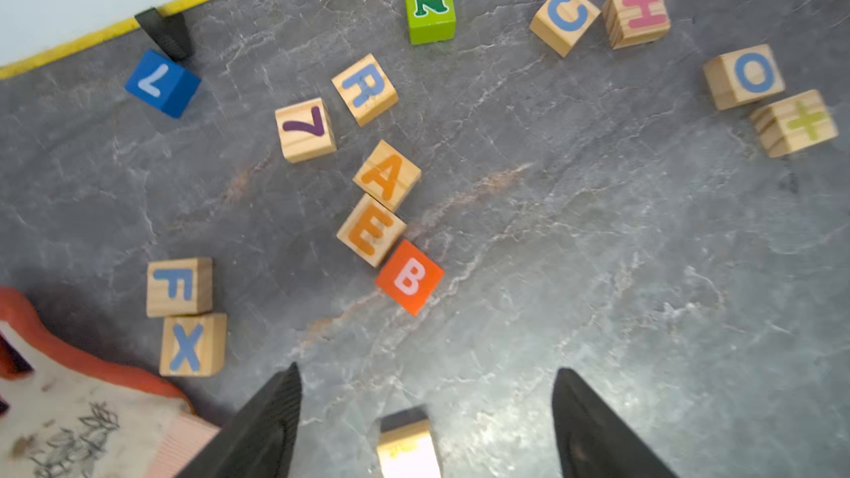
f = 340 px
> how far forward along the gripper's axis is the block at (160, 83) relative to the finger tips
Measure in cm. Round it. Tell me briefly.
16 cm in the pointing direction.
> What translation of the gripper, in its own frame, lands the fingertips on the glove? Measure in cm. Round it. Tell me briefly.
Shift 17 cm left, 10 cm down and 5 cm forward.
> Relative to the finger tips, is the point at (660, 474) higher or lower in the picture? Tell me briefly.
In the picture, the point at (660, 474) appears lower than the finger tips.
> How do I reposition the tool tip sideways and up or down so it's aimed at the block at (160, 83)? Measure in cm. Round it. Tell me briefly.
About 16 cm left and 5 cm up.
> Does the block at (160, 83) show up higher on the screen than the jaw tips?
Yes.
